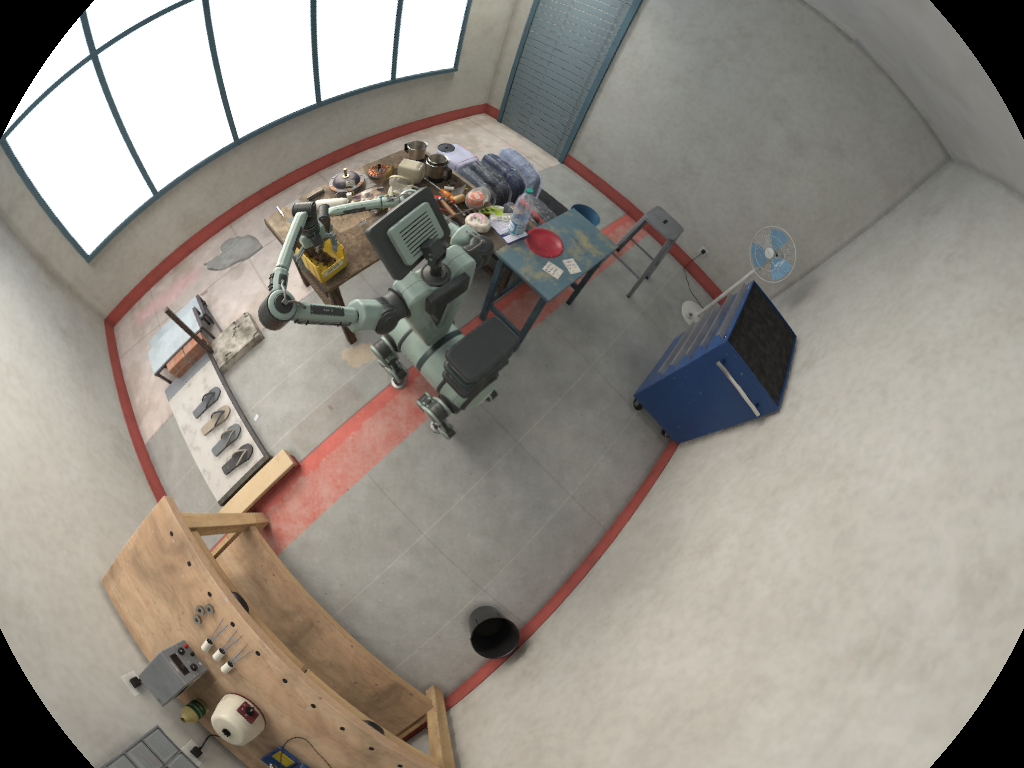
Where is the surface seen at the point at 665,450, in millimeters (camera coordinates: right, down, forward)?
(1062, 460, 2176)

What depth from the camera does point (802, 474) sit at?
91.2 centimetres

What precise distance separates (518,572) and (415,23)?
4033 mm

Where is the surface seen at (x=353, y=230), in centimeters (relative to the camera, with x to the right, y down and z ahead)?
(-76.8, -74.4, 142.1)

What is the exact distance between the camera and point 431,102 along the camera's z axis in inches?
99.28

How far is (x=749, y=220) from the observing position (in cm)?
212.8

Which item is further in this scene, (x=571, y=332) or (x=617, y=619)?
(x=571, y=332)

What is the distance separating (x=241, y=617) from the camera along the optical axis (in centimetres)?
64.1

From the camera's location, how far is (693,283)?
113.71 inches

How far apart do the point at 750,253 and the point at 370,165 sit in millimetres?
2982

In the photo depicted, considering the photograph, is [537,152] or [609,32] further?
[537,152]

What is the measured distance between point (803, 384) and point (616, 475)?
1.249 m

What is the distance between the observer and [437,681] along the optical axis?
1.374 m

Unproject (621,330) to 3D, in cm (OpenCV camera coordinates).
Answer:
(81.5, -39.8, 243.7)

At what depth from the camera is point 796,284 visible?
208.8 cm

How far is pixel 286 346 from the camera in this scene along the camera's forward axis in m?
1.795

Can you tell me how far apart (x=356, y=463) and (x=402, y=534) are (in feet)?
1.502

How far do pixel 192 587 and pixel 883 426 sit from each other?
2332 millimetres

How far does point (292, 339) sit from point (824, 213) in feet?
12.688

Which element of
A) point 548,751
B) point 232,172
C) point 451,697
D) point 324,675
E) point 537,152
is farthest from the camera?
point 537,152

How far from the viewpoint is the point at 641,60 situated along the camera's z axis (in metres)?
1.733

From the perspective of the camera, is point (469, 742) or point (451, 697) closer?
point (469, 742)

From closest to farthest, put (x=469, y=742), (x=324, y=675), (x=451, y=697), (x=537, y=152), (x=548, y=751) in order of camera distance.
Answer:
(x=548, y=751) → (x=469, y=742) → (x=324, y=675) → (x=451, y=697) → (x=537, y=152)
